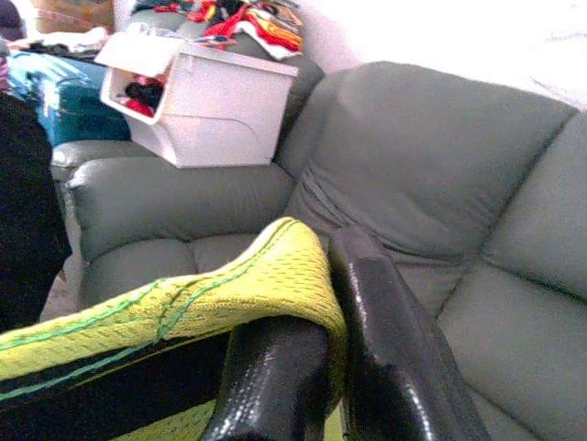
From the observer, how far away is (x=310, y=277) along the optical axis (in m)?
0.068

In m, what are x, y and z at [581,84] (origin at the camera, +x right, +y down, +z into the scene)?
(0.593, -0.273, 0.755)

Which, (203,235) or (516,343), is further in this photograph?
(203,235)

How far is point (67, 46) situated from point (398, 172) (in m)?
1.295

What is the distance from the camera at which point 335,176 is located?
87.2 centimetres

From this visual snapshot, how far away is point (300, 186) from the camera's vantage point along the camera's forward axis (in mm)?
941

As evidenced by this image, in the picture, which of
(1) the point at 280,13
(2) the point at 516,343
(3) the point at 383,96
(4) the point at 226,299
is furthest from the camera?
(1) the point at 280,13

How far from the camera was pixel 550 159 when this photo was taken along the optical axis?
69.4 centimetres

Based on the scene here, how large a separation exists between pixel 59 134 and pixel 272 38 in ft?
2.272

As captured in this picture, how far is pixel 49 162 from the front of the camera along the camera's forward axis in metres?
0.670

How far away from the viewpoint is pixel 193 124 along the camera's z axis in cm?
85.0

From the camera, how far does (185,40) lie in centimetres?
77.1

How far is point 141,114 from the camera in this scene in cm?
85.7

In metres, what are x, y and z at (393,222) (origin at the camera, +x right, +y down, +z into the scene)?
(0.214, 0.013, 0.789)

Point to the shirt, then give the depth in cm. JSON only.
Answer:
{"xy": [184, 313], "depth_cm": 5.9}

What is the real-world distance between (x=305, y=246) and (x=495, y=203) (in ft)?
2.489

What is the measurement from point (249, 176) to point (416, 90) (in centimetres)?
44.9

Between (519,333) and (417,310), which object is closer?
(417,310)
